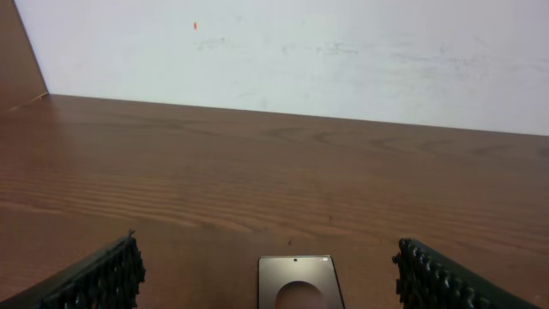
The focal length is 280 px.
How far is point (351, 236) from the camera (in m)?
0.321
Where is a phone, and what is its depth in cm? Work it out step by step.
Pixel: (298, 283)
Edges: (258, 282), (338, 282)
Apparent size = 338 − 258 = 80 px
Real size ≈ 7.7 cm
Depth = focal length × real size ÷ apparent size = 280 × 7.7 ÷ 80 = 26.9 cm
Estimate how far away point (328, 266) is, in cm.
27.6
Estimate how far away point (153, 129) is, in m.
0.504
